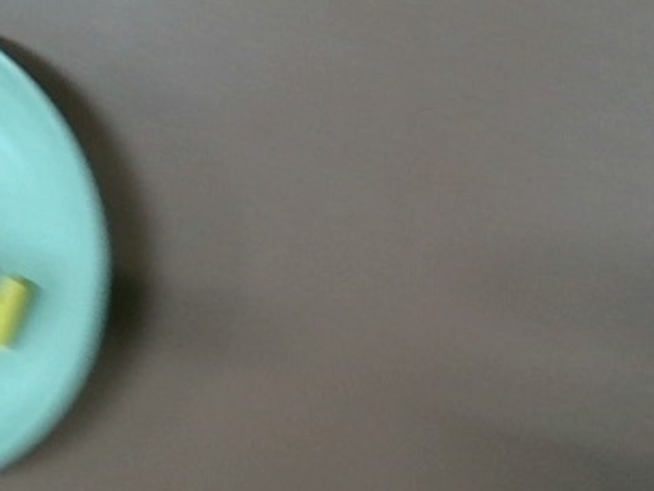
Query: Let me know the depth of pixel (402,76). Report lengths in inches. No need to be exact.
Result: 13 inches
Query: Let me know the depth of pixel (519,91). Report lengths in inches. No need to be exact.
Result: 13 inches
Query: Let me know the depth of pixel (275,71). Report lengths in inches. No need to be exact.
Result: 13 inches
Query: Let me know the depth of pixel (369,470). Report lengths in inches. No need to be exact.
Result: 14 inches
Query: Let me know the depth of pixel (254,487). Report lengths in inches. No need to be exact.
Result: 14 inches
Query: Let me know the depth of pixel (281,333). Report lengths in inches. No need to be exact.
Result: 13 inches
